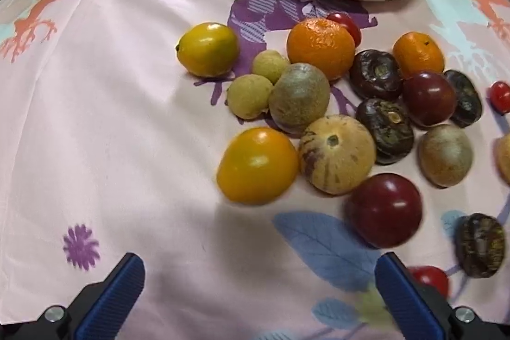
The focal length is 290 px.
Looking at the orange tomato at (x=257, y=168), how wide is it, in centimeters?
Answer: I'd put it at 4 centimeters.
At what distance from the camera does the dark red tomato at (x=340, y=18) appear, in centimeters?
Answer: The depth is 19 centimeters.
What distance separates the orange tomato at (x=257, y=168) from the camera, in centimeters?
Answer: Looks like 13 centimeters.
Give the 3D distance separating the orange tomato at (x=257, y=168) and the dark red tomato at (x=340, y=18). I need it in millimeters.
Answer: Around 145 millimeters.
